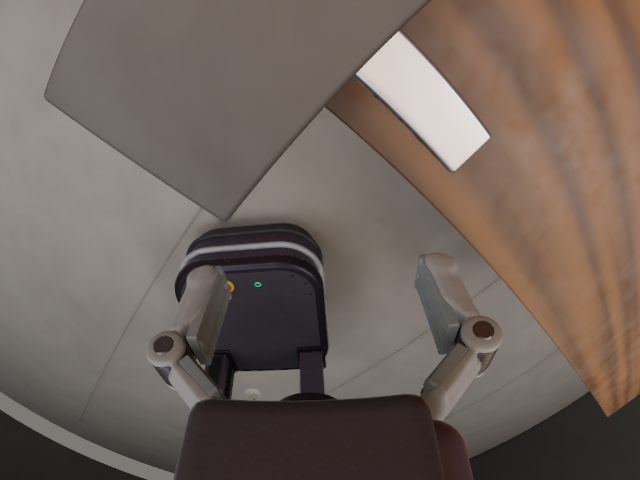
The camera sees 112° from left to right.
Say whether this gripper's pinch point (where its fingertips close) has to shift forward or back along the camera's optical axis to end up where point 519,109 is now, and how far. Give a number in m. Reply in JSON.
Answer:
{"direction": "forward", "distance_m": 0.029}

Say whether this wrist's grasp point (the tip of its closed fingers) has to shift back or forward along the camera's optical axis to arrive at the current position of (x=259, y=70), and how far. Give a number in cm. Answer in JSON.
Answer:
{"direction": "back", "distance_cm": 5.7}

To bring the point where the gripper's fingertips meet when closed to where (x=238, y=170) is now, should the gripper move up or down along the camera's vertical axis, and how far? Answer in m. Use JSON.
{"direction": "up", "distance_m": 0.030}

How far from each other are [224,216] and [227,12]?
0.165ft

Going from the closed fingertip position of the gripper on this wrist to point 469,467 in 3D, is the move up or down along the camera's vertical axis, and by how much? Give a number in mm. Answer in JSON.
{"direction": "down", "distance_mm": 29}

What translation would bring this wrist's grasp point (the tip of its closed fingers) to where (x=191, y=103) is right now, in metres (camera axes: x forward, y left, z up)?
(-0.054, 0.029, 0.044)

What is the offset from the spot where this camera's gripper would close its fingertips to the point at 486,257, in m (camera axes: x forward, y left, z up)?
(0.089, -0.116, 0.001)

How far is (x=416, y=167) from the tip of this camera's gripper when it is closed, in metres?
0.088

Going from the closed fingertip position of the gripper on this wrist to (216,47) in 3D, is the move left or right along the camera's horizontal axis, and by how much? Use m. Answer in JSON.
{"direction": "left", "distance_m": 0.022}

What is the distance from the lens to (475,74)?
0.455ft

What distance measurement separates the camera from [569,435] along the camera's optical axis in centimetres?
251.0

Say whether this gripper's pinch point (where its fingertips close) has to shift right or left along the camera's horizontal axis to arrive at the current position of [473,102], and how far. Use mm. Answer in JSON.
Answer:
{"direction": "right", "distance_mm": 79}

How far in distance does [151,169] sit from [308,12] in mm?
53

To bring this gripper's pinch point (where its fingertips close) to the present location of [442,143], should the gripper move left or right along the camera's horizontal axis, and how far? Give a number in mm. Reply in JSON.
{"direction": "right", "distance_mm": 38}

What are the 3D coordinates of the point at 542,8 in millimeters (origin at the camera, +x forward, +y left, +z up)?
(114, -117, 122)

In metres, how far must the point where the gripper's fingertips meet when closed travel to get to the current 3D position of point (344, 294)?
1.269

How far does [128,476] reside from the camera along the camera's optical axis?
3543mm

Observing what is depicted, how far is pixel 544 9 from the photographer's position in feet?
0.375

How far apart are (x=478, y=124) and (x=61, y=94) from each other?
12.0 cm

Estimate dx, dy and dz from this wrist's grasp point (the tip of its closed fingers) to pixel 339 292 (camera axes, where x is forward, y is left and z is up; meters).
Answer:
(1.238, -0.081, -0.206)
